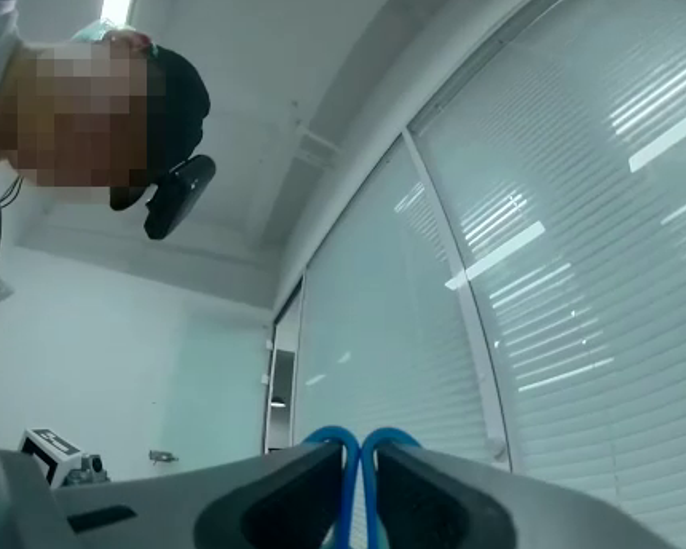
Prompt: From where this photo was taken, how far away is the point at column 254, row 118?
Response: About 210.6 centimeters.

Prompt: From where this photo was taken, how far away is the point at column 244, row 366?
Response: About 207.0 centimeters.

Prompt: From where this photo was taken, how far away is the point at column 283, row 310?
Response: About 228.3 centimeters.

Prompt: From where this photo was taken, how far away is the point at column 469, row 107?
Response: About 72.0 centimeters.

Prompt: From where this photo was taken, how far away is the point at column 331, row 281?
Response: About 128.3 centimeters.

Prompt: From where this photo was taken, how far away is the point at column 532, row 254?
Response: About 38.9 centimeters.

